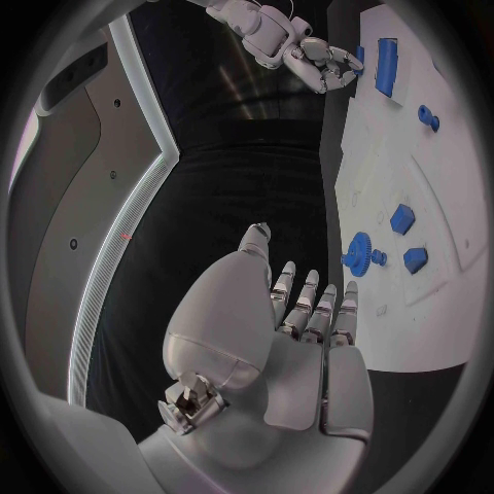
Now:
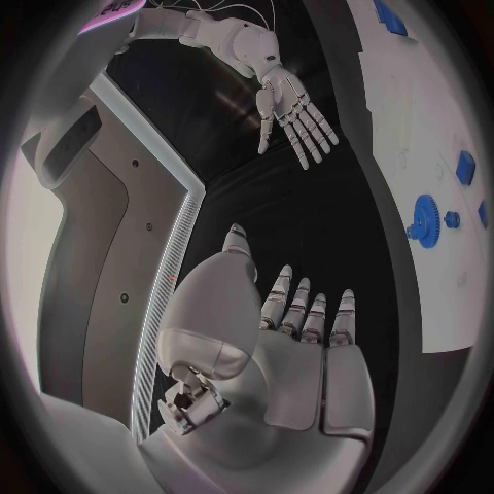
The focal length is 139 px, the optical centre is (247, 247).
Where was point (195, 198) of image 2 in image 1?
[166, 161]
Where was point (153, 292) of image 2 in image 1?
[104, 246]
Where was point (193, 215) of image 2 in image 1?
[161, 179]
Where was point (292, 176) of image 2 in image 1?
[265, 181]
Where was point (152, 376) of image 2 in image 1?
[91, 335]
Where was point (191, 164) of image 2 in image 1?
[172, 126]
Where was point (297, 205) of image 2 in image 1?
[261, 205]
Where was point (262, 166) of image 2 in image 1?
[241, 159]
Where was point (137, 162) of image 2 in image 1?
[119, 102]
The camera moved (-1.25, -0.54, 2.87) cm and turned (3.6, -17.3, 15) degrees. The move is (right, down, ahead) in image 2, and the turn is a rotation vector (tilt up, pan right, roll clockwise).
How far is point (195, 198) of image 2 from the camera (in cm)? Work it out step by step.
Same point in image 1: (166, 161)
Lens distortion: too large to triangulate
Depth ≈ 163.3 cm
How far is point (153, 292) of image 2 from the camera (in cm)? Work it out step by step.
Same point in image 1: (104, 246)
Lens distortion: too large to triangulate
Depth ≈ 125.1 cm
